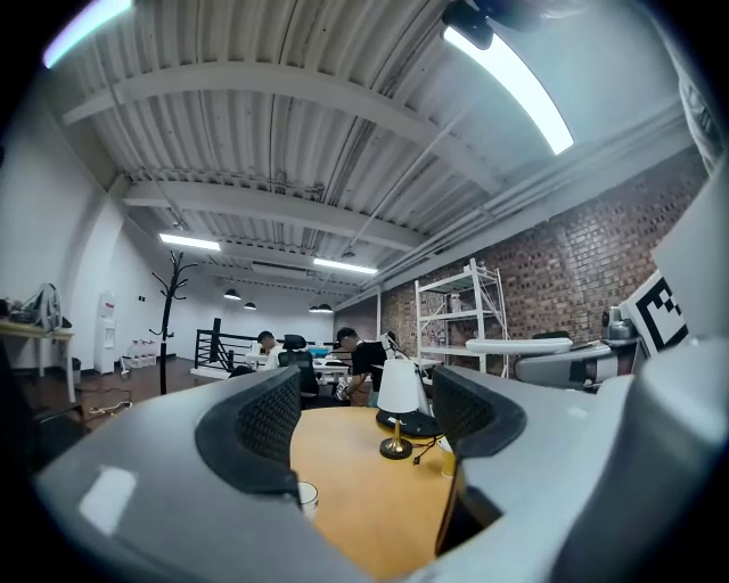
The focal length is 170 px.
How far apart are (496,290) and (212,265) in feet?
20.614

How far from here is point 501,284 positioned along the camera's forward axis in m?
1.803

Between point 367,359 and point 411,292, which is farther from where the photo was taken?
point 411,292

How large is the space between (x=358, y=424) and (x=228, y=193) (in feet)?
8.959

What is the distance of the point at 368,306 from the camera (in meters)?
5.117

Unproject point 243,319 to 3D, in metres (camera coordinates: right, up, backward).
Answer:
(-3.496, -0.935, -4.185)

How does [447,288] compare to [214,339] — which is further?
[214,339]

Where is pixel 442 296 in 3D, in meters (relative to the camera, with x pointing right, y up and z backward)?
(1.248, -0.168, -2.685)

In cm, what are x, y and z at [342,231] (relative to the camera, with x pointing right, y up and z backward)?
(-34.6, 77.5, -233.8)

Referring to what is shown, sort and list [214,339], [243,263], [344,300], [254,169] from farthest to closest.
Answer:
[344,300]
[243,263]
[214,339]
[254,169]

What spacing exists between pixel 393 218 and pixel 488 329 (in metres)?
2.072

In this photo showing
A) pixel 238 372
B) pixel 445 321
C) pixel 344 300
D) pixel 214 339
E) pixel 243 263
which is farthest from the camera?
pixel 344 300

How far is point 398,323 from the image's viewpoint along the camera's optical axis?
12.254 feet

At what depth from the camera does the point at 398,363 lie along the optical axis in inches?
22.51

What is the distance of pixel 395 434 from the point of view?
523mm

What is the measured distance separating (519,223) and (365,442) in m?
2.554

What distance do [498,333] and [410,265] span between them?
2.199 metres

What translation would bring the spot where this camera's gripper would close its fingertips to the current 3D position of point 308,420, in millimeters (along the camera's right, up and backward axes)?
(-310, -639, -612)

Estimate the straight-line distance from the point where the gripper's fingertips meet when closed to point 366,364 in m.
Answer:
1.416

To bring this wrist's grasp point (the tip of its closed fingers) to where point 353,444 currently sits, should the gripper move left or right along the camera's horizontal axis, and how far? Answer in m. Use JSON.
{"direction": "left", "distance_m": 0.062}

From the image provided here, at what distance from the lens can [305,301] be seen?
16.361 ft

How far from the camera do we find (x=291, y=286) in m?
4.554

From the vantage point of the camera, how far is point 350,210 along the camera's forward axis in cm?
236.1

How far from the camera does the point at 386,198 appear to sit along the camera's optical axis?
1630mm

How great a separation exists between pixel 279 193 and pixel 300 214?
1.449 ft

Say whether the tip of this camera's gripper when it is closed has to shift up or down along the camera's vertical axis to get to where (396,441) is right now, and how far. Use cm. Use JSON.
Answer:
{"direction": "down", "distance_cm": 53.2}

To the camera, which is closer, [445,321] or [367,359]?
[367,359]
